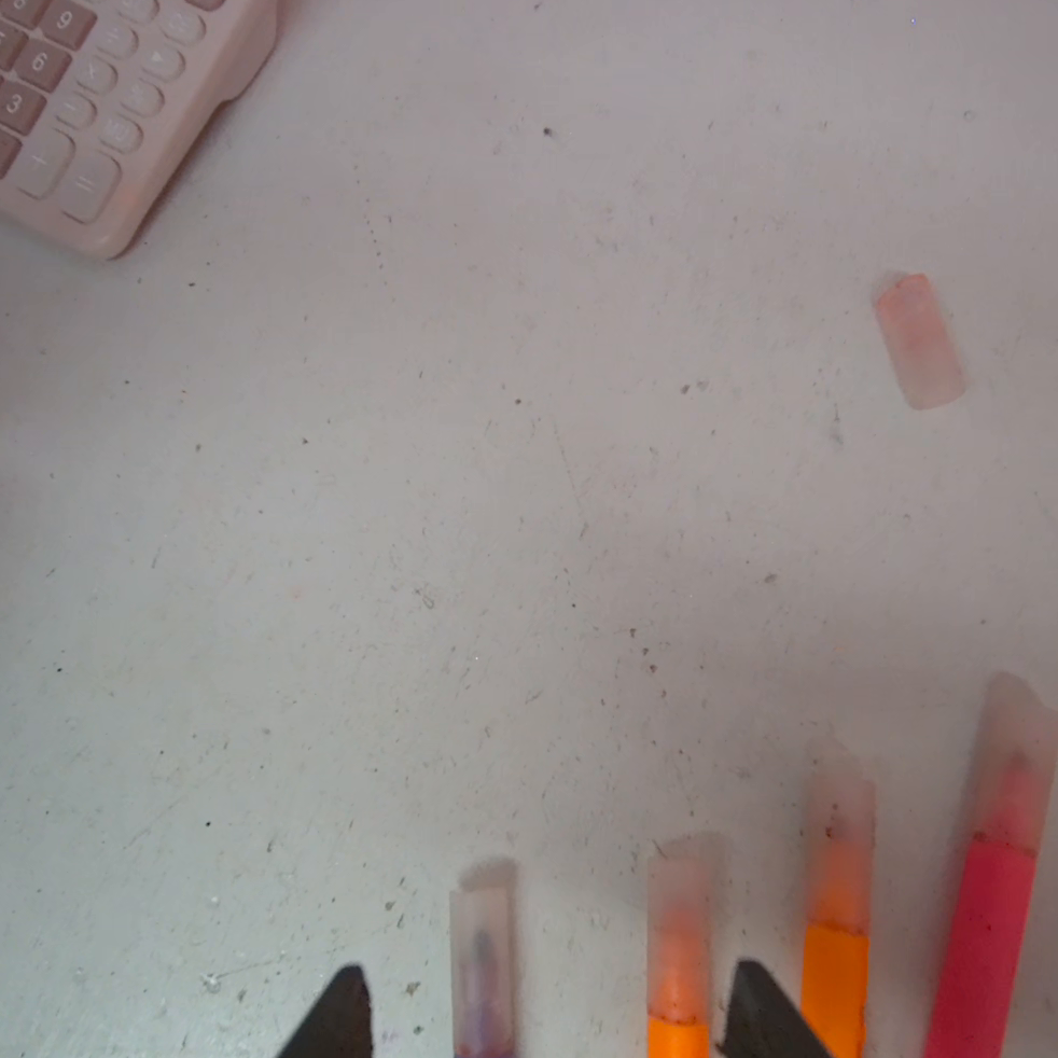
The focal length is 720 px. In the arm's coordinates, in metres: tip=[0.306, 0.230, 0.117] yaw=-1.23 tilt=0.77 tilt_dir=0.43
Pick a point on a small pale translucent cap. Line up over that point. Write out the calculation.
Small pale translucent cap: pixel (481, 909)
Going straight down, the gripper lands at: (562, 913)
Offset right in the picture ≈ -0.022 m
Offset up in the picture ≈ 0.001 m
Picture right, in the arm's axes = (cos(yaw), sin(yaw)) = (cos(-1.23), sin(-1.23)) = (0.334, -0.942)
Picture up, in the arm's axes = (-sin(yaw), cos(yaw)) = (0.942, 0.334)
Move = offset right · picture right + offset up · picture up = -0.022 · (0.334, -0.942) + 0.001 · (0.942, 0.334) = (-0.006, 0.021) m
Goal = tip + move = (0.306, 0.230) + (-0.006, 0.021) = (0.300, 0.251) m
Length of the move = √((-0.006)² + 0.021²) = 0.022 m
Already lined up (within 0.02 m)? 0.022 ≥ 0.02, so no
